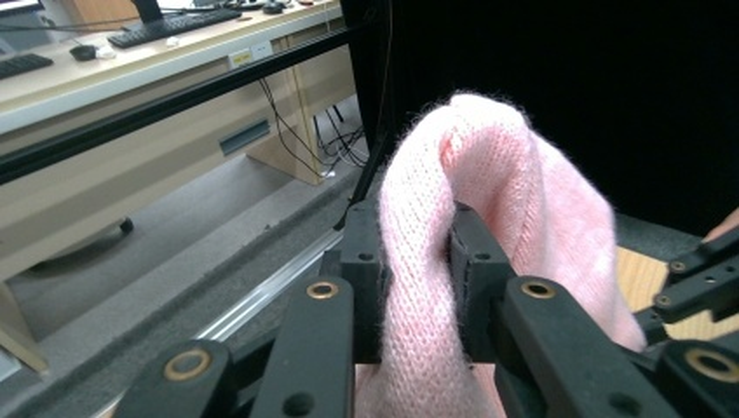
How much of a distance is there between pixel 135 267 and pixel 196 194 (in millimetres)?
470

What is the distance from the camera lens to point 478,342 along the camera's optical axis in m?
0.079

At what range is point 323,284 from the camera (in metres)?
0.073

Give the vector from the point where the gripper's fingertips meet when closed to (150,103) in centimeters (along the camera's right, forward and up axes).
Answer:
(-48.7, 70.3, 23.7)

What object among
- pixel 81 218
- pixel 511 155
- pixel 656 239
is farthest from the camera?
pixel 656 239

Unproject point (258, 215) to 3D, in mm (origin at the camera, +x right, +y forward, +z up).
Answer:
(-479, 1628, -25)

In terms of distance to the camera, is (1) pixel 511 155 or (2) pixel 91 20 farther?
(2) pixel 91 20

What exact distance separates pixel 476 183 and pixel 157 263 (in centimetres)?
159.7

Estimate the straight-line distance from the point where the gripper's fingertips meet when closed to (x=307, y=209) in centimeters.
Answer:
154.2

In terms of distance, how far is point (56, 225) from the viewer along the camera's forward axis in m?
1.042

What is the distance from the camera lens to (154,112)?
821 millimetres

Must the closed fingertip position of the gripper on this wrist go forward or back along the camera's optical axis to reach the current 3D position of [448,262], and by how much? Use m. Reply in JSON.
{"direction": "back", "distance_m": 0.025}

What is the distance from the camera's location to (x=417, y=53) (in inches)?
54.23

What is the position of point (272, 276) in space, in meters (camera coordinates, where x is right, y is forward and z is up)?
(-0.347, 1.345, -0.238)

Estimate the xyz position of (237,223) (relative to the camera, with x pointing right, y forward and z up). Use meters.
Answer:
(-0.559, 1.596, -0.062)

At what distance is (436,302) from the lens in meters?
0.081

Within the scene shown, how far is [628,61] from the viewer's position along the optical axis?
1026mm

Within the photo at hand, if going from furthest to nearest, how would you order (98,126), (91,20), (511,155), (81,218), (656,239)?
(91,20), (656,239), (81,218), (98,126), (511,155)

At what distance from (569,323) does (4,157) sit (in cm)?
92.6

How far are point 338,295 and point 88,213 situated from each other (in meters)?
1.306

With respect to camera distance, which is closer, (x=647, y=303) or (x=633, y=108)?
(x=647, y=303)

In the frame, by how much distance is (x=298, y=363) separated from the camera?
54mm

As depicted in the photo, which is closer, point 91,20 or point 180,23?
point 180,23

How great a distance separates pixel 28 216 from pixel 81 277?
52.9cm

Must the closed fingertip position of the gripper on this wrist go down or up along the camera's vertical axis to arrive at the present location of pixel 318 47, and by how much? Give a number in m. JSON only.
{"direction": "up", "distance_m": 0.481}

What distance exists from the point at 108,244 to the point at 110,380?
26.79 inches

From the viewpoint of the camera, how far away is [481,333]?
0.260ft
